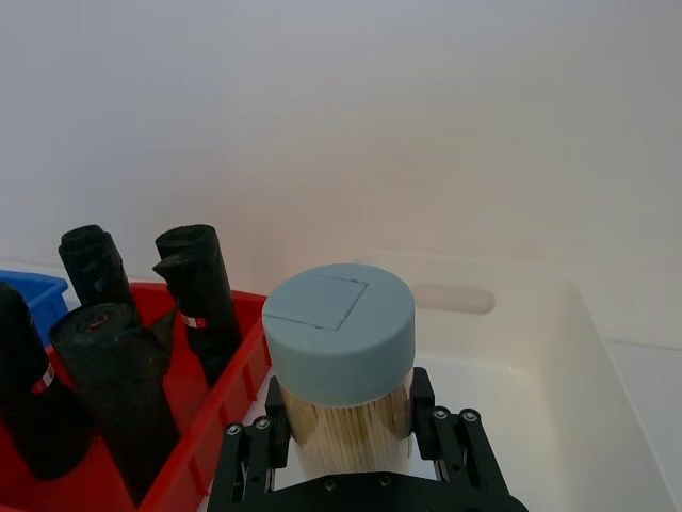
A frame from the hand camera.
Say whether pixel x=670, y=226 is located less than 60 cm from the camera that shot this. Yes
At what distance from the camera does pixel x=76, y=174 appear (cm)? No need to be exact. 52 cm
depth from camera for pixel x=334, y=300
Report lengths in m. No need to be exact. 0.13 m
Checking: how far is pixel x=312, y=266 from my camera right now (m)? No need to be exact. 0.51 m
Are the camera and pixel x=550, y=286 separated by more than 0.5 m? No
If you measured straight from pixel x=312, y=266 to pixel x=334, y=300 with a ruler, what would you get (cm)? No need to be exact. 38 cm
